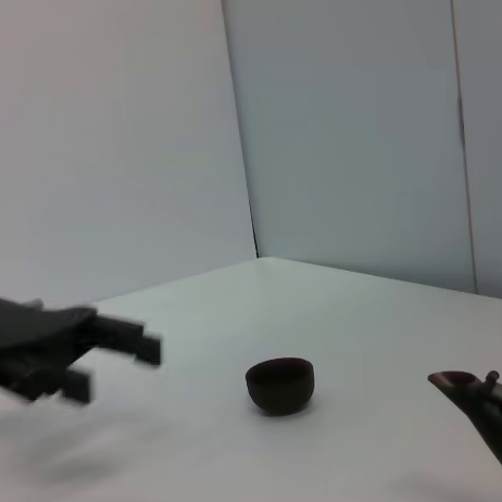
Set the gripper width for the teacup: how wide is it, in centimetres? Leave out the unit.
4.9

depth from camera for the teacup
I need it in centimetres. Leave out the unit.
46.1

